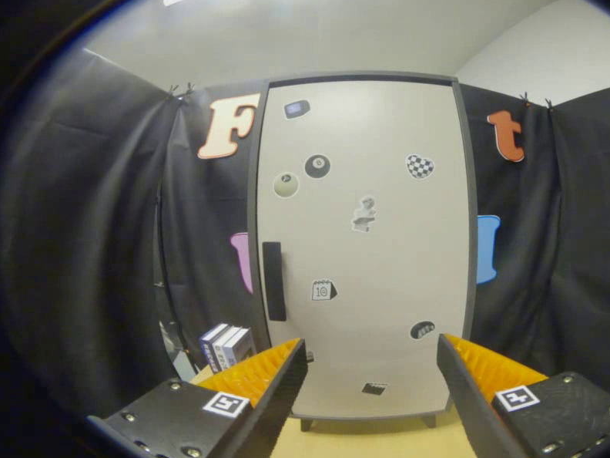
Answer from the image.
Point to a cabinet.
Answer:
363,249
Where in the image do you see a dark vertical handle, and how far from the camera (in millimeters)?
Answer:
273,281, 399 mm
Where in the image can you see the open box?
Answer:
I can't see the open box here.
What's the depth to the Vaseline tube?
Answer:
This photo doesn't show any Vaseline tube.
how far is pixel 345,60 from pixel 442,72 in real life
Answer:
About 961 mm apart.
